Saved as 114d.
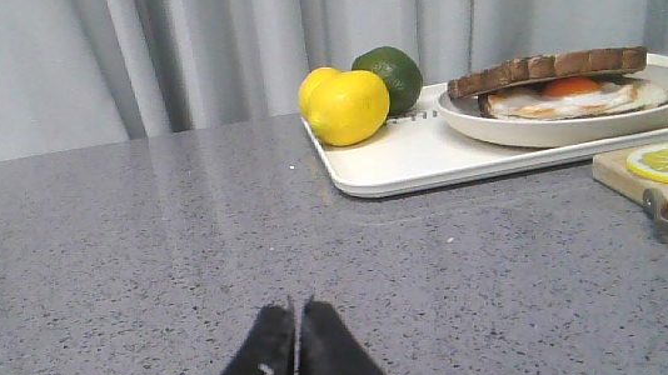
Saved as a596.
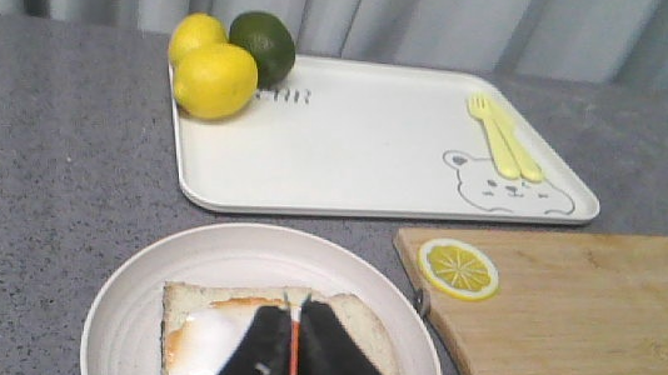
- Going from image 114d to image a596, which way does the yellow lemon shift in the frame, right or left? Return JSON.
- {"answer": "left"}
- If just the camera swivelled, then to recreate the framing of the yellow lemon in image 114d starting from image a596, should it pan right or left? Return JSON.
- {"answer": "left"}
